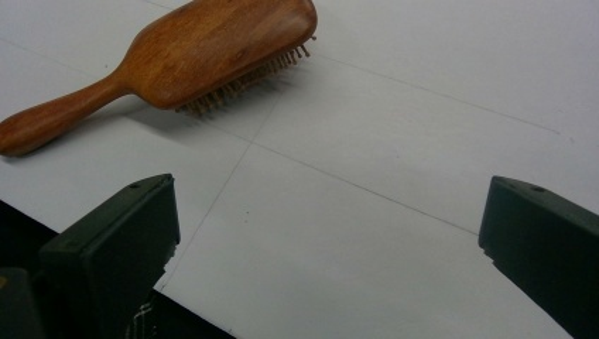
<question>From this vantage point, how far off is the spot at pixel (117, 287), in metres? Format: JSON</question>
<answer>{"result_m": 0.065}</answer>
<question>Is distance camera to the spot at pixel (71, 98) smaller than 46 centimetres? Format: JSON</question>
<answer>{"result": true}</answer>
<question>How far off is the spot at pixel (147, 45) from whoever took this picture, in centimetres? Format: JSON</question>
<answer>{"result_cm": 20.5}</answer>
